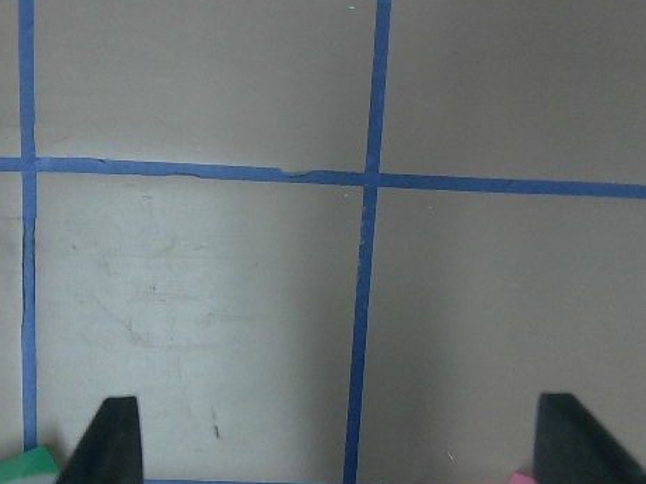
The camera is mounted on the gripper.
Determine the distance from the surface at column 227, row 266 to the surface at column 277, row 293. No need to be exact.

41 millimetres

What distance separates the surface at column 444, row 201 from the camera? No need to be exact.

471 millimetres

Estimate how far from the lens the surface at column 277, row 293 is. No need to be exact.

471 millimetres

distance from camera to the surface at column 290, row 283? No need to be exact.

470 millimetres

